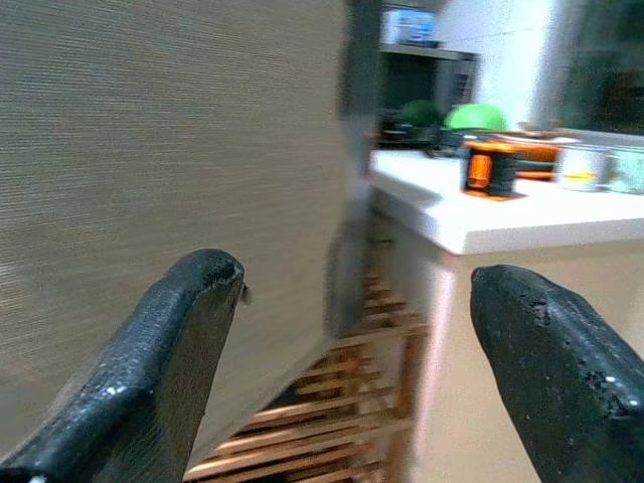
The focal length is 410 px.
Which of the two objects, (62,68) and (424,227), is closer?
(62,68)

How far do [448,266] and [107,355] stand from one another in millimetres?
480

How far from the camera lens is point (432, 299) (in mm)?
538

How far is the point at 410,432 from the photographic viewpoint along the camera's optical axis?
2.078ft

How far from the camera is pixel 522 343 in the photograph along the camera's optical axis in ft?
0.256

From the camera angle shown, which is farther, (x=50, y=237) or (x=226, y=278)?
(x=50, y=237)

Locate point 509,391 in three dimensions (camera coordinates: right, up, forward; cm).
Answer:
(3.9, -3.2, 8.4)

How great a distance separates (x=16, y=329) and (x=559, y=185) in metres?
0.829

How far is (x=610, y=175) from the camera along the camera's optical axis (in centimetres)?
73.0

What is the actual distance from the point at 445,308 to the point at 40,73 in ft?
1.557

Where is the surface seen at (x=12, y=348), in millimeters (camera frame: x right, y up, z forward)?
(-128, -46, 167)

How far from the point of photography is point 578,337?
0.213ft

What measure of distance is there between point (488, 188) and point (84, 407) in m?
0.622

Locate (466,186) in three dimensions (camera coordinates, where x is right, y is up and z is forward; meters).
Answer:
(0.223, 0.078, 0.630)

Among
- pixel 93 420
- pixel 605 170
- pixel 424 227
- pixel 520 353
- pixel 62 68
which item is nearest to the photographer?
pixel 93 420

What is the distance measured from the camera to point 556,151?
77.0 centimetres

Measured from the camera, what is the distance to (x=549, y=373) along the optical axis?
0.229 feet

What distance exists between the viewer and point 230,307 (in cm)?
9.8

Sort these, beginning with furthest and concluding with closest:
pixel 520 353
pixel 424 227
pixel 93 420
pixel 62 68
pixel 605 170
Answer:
pixel 605 170 → pixel 424 227 → pixel 62 68 → pixel 520 353 → pixel 93 420

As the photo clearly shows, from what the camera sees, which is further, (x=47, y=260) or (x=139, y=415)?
(x=47, y=260)

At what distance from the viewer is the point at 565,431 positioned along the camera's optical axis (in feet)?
0.219

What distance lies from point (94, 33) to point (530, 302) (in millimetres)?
182
